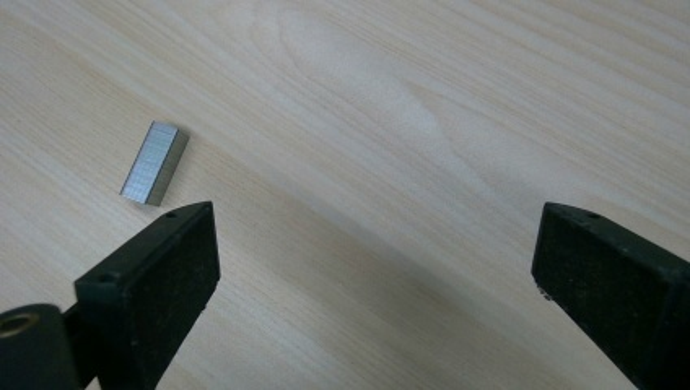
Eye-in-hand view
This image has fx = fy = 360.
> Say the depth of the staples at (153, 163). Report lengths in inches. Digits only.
5.7
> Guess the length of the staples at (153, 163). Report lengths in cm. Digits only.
3.5
